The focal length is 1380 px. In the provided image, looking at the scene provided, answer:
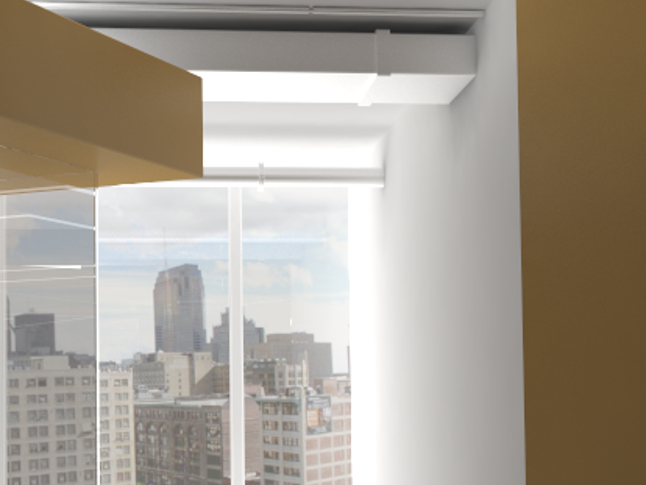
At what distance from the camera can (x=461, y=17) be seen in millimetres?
10175

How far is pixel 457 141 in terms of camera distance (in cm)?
1085

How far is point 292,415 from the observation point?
16676 mm

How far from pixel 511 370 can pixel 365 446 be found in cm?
678

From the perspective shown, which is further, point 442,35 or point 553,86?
point 442,35

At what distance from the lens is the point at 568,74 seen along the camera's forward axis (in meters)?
8.92

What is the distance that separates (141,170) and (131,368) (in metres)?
7.58

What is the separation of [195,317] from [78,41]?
8666mm

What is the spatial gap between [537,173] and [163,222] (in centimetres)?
852

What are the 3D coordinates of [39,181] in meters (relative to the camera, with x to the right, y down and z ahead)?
(-1.76, -0.37, 8.67)

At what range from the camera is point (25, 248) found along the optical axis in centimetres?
848

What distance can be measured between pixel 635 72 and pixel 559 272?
4.37ft

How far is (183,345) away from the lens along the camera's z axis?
16.6 metres

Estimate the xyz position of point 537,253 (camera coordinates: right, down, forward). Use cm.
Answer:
(137, 7, 888)

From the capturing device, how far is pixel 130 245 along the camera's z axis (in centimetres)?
1670

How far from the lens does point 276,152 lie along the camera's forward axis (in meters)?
15.4

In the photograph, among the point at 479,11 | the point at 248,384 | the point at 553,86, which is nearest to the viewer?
the point at 553,86

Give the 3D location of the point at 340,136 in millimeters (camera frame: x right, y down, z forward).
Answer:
(188, -1100, 14543)

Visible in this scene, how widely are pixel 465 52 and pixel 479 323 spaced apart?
1.99 m

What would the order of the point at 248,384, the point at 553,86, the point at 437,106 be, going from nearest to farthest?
the point at 553,86 < the point at 437,106 < the point at 248,384

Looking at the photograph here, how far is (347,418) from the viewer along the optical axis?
55.0ft

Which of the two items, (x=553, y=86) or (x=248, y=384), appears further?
(x=248, y=384)
